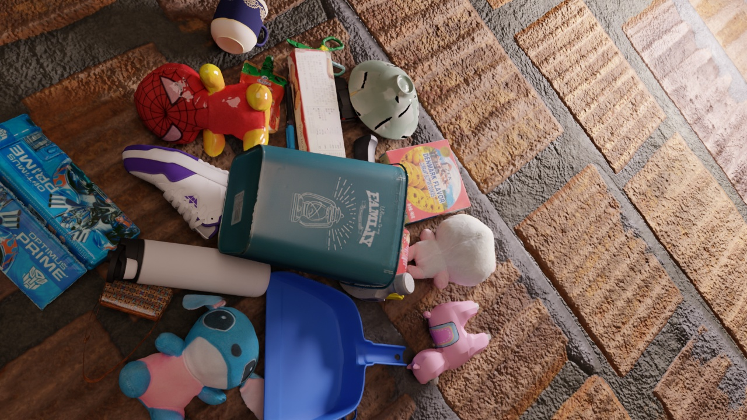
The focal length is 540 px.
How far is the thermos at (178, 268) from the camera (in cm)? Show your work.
Edge pixels: (110, 257), (271, 275)
Physical span across the view: about 23.8 cm
Apparent span = sqrt((271 - 110)^2 + (275 - 257)^2) = 162 px
Depth = focal length * physical span / apparent span = 540 * 23.8 / 162 = 79.3 cm
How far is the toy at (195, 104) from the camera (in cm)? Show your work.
Edge pixels: (134, 92), (269, 138)
Physical span across the view: about 22.7 cm
Apparent span = sqrt((269 - 134)^2 + (138 - 92)^2) = 143 px
Depth = focal length * physical span / apparent span = 540 * 22.7 / 143 = 85.7 cm
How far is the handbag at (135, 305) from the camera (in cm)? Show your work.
Edge pixels: (141, 284), (94, 383)
Physical span across the view: about 14.9 cm
Apparent span = sqrt((141 - 94)^2 + (383 - 284)^2) = 110 px
Depth = focal length * physical span / apparent span = 540 * 14.9 / 110 = 73.1 cm
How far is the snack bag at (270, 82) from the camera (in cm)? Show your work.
Edge pixels: (243, 65), (279, 127)
Physical span across the view: about 12.8 cm
Apparent span = sqrt((279 - 243)^2 + (127 - 65)^2) = 72 px
Depth = focal length * physical span / apparent span = 540 * 12.8 / 72 = 96.0 cm
